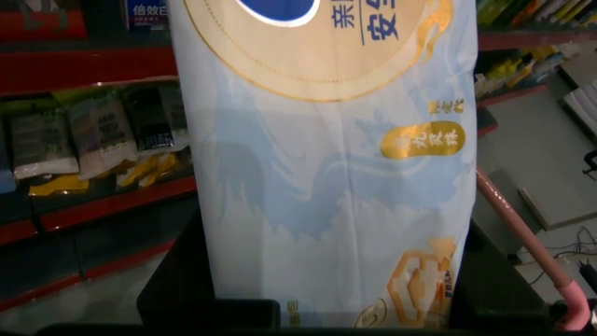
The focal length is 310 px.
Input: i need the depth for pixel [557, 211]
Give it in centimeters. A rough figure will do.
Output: roughly 194 centimeters
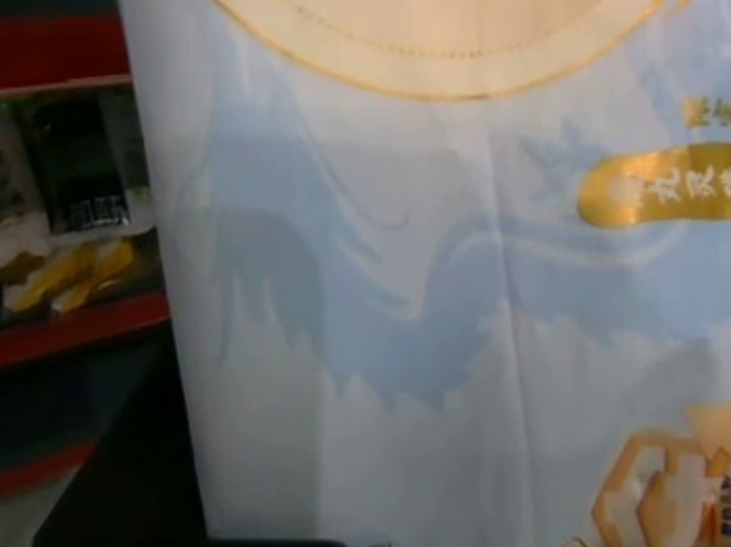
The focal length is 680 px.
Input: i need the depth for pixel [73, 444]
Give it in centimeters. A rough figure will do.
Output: roughly 99 centimeters
